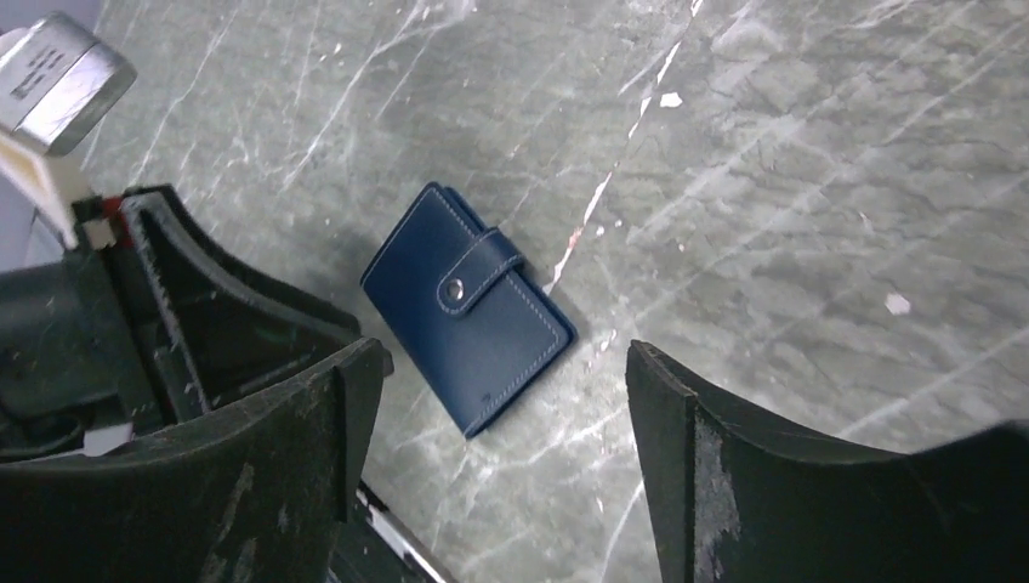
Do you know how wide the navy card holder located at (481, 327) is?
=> 104 mm
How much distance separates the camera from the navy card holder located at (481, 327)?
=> 243 mm
